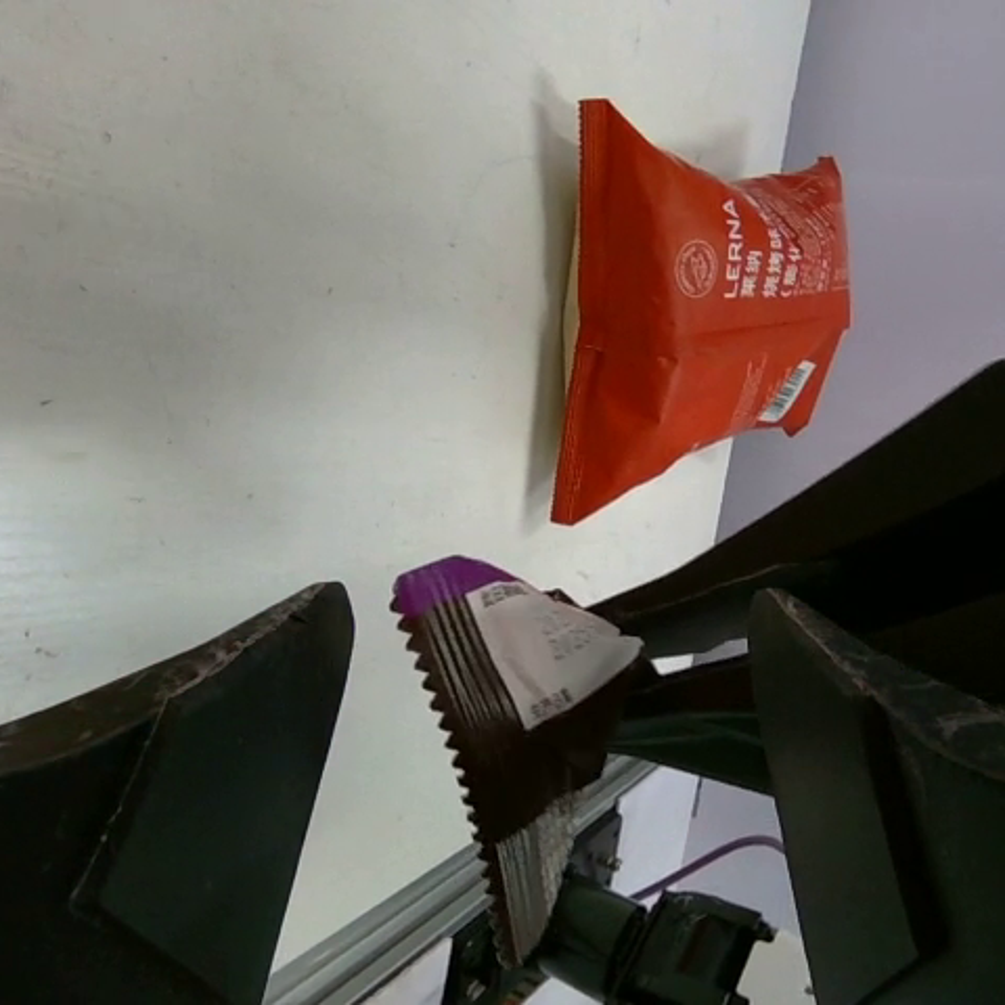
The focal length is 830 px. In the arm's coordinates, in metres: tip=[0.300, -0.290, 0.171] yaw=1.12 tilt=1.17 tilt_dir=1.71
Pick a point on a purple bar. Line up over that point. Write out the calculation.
Purple bar: at (518, 691)
Going straight down, the gripper lands at: (52, 487)
Offset right in the image ≈ -0.021 m, ignoring height (the point only appears right of the landing spot because of the viewpoint)
Offset up in the image ≈ -0.005 m
Image right, in the arm's axes = (cos(yaw), sin(yaw)) = (cos(1.12), sin(1.12)) = (0.436, 0.900)
Image up, in the arm's axes = (-sin(yaw), cos(yaw)) = (-0.900, 0.436)
Move = offset right × image right + offset up × image up = -0.021 × (0.436, 0.900) + (-0.005) × (-0.900, 0.436) = (-0.005, -0.021) m
Target = tip + move = (0.300, -0.290) + (-0.005, -0.021) = (0.295, -0.311) m
Distance to move = √((-0.005)² + (-0.021)²) = 0.022 m
Lined up before moving (within 0.02 m)? 0.022 ≥ 0.02, so no
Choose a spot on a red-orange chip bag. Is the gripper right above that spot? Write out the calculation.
Red-orange chip bag: at (685, 294)
Going straight down, the gripper lands at: (52, 487)
Offset right in the image ≈ 0.255 m
Offset up in the image ≈ 0.030 m
Image right, in the arm's axes = (cos(yaw), sin(yaw)) = (cos(1.12), sin(1.12)) = (0.436, 0.900)
Image up, in the arm's axes = (-sin(yaw), cos(yaw)) = (-0.900, 0.436)
Move = offset right × image right + offset up × image up = 0.255 × (0.436, 0.900) + 0.030 × (-0.900, 0.436) = (0.084, 0.243) m
Target = tip + move = (0.300, -0.290) + (0.084, 0.243) = (0.384, -0.047) m
Distance to move = √(0.084² + 0.243²) = 0.257 m
Lined up (within 0.02 m)? 0.257 ≥ 0.02, so no
